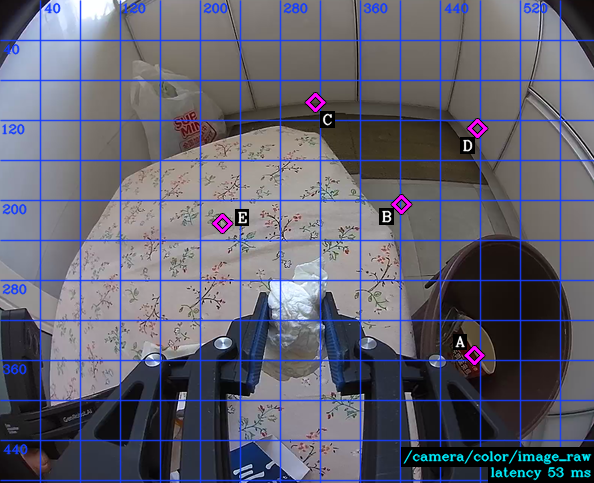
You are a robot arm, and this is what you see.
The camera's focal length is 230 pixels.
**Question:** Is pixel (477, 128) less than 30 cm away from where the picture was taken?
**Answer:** no

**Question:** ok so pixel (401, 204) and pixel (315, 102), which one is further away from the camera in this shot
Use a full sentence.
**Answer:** Ranking pixel (401, 204) and pixel (315, 102) by depth, the farther comes out as pixel (315, 102).

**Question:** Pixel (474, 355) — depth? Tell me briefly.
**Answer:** The camera depth at pixel (474, 355) is 27.8 cm.

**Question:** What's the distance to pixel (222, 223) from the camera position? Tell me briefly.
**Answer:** Pixel (222, 223) lies at roughly 30.1 cm from the camera.

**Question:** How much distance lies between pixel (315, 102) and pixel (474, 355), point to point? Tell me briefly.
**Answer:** Pixel (315, 102) and pixel (474, 355) are 92.6 cm apart.

